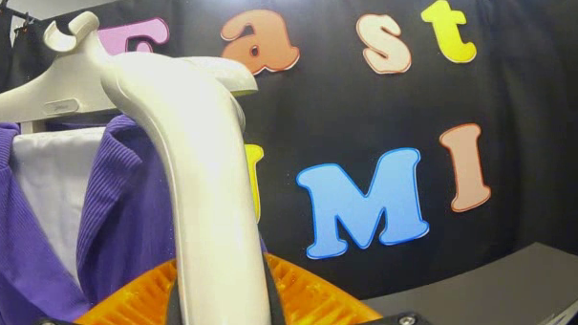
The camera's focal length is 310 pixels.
The 3D distance between point (x=308, y=148) and point (x=123, y=278) comes to 0.67 m.
Straight-line distance, point (x=48, y=211) to point (x=420, y=104): 0.94 m.
Along the camera's viewing axis, point (x=308, y=148) is 0.85 m out.
The image puts point (x=125, y=157) at a depth of 0.22 m.
Of point (x=34, y=5) and point (x=420, y=104), the one farther from the camera is point (x=34, y=5).
